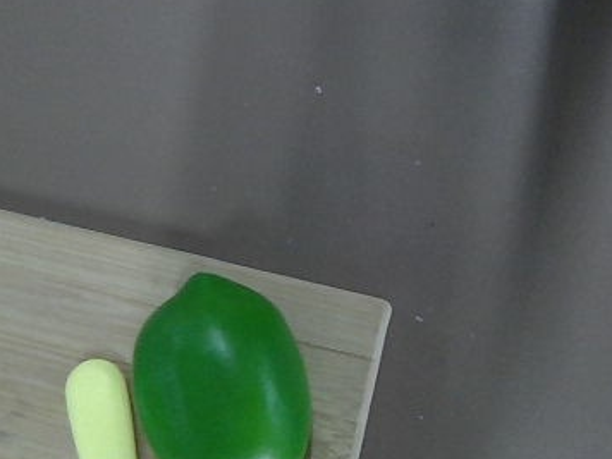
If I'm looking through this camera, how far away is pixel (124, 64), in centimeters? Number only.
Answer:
31.3
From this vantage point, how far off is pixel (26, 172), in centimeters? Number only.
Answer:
31.7
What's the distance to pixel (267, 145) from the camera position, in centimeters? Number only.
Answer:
29.9
